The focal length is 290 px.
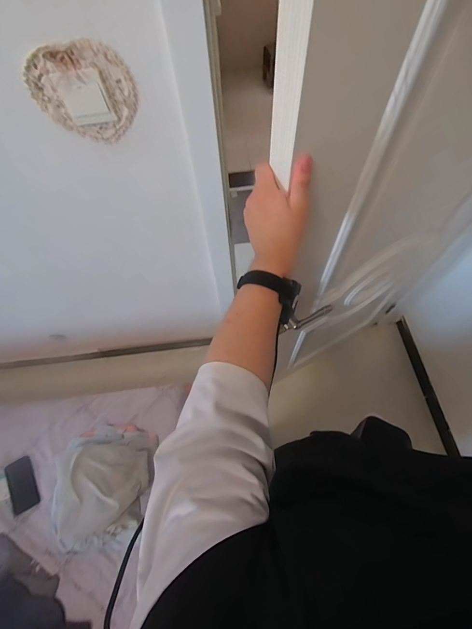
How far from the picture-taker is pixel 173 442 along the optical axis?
33.2cm

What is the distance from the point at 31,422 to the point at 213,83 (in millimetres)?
1278

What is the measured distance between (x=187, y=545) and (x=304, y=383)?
141.6 centimetres

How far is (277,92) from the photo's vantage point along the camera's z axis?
30.5 cm

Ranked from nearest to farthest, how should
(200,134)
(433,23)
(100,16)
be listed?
(433,23), (100,16), (200,134)

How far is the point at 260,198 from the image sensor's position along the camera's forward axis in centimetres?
39.0

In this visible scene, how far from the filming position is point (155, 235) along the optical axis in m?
1.44

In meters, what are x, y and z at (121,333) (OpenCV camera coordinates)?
(-0.590, 0.096, 1.521)

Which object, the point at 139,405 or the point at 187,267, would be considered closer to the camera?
the point at 139,405

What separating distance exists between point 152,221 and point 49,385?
88.9cm

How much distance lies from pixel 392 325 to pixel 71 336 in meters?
1.68

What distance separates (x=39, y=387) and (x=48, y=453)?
0.41 metres

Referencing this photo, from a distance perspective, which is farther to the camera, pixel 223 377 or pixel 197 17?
pixel 197 17

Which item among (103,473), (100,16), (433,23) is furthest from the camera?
(103,473)

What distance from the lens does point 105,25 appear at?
0.46m

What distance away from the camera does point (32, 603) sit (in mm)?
816

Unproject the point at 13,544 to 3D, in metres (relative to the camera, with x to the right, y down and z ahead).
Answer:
(-0.630, 0.653, 0.834)

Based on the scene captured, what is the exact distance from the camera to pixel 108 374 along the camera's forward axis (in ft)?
4.92

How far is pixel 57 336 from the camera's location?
4.686ft

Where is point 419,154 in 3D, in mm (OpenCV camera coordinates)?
(483, -421, 774)

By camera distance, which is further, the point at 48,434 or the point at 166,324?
the point at 166,324

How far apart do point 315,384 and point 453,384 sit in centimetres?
60.4

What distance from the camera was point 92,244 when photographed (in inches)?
51.69
